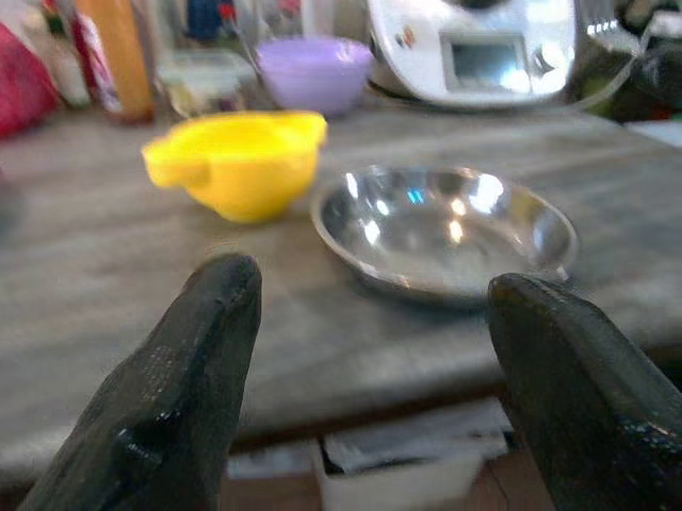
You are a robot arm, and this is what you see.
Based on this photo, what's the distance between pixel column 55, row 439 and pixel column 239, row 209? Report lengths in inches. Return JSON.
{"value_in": 6.8}
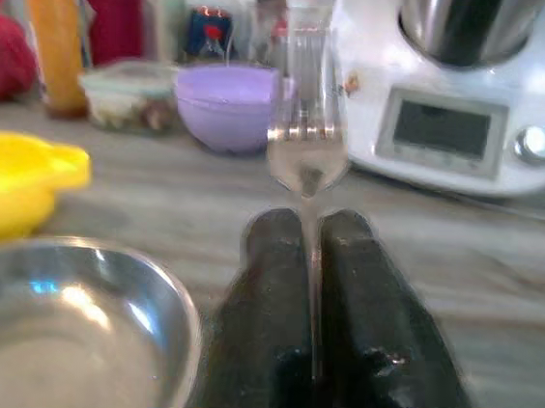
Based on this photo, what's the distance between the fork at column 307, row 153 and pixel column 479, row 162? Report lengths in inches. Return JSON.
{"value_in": 12.9}
